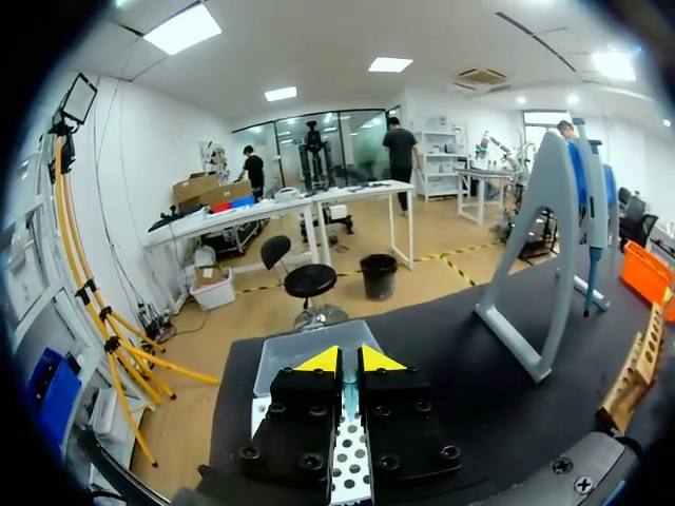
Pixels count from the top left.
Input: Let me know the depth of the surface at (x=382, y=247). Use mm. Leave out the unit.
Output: 2472
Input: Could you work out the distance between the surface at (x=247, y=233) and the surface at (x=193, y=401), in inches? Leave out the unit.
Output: 97.7
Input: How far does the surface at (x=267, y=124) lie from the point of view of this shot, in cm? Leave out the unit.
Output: 449.1
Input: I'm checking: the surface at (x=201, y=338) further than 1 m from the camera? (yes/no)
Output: yes
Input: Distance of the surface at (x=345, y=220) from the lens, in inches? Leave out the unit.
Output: 119.1
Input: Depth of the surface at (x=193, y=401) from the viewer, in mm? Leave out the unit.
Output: 899
